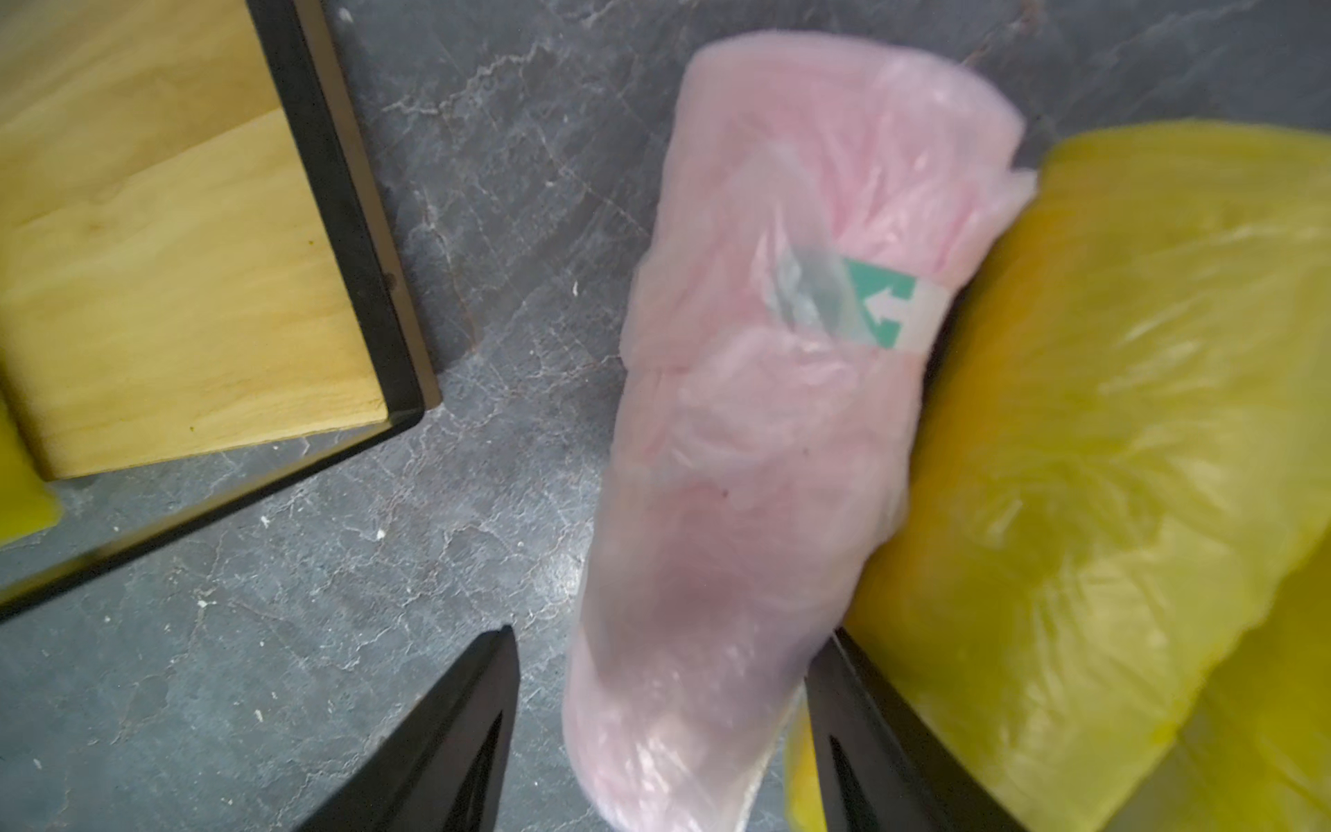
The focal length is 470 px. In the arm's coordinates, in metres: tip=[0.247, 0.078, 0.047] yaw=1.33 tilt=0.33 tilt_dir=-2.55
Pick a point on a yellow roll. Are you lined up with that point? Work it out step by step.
Yellow roll: pixel (1117, 432)
Going straight down, the gripper lands at: (658, 668)
Error right in the picture ≈ 0.065 m
Error up in the picture ≈ 0.054 m
Picture right, in the arm's axes = (cos(yaw), sin(yaw)) = (cos(1.33), sin(1.33)) = (0.238, 0.971)
Picture up, in the arm's axes = (-sin(yaw), cos(yaw)) = (-0.971, 0.238)
Move = error right · picture right + error up · picture up = 0.065 · (0.238, 0.971) + 0.054 · (-0.971, 0.238) = (-0.037, 0.076) m
New position = tip + move = (0.247, 0.078) + (-0.037, 0.076) = (0.210, 0.154) m
Length of the move = √((-0.037)² + 0.076²) = 0.085 m
Lined up (within 0.02 m)? 0.085 ≥ 0.02, so no
